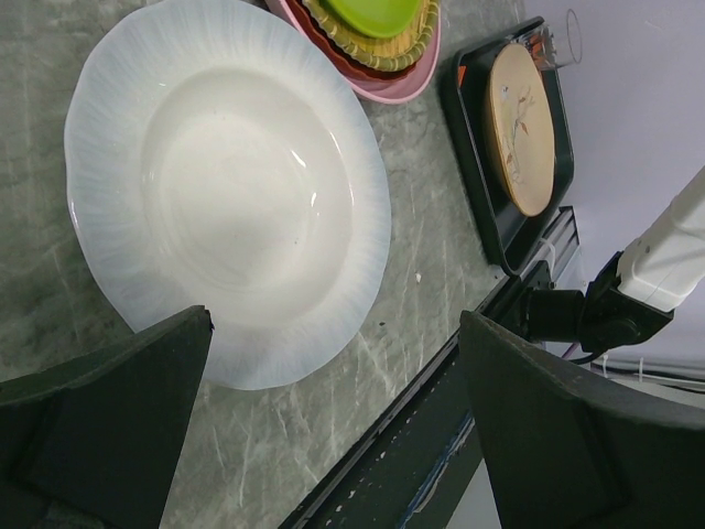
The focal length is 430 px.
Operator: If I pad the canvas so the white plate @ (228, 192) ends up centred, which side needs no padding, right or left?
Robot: right
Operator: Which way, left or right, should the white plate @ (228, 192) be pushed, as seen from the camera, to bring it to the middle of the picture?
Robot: right
